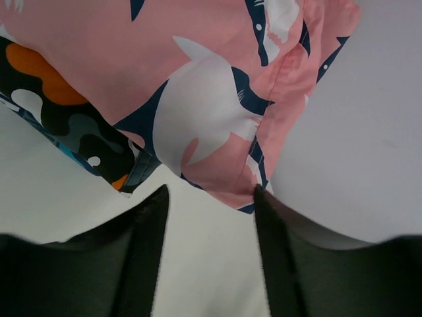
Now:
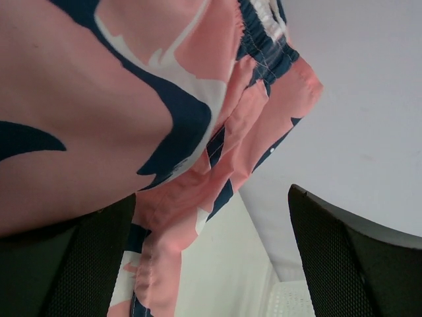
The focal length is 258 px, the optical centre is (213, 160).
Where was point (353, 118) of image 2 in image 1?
[372, 98]
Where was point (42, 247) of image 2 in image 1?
on the gripper
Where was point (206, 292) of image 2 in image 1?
[219, 243]
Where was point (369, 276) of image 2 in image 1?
on the gripper
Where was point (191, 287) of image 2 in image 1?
[205, 226]
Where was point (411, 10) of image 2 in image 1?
out of view
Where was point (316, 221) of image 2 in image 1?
on the gripper
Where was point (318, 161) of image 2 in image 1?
[343, 147]
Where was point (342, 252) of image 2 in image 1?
on the gripper
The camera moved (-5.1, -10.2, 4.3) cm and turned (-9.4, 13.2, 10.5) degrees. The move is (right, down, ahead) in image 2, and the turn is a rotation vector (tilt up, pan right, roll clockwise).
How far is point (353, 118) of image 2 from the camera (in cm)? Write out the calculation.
Match in image 1: (372, 98)
Lens distortion: small
Corrected for the turn = (372, 98) rotated by (9.4, -13.2, -10.5) degrees = (289, 38)
Parallax in y = 38 - 118 = -80 px
Pixels from centre = 38 - 160 = -122 px
Depth = (focal length * move down - pixels from centre * move ahead) / parallax = (258 * (-10.2) - (-122) * 4.3) / (-80) = (-2631.6 - (-524.6)) / (-80) = -2107 / (-80) = 26.3 cm
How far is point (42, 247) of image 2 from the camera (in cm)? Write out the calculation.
Match in image 1: it moves with the camera, so can't triangulate
Estimated depth ≈ 7.1 cm
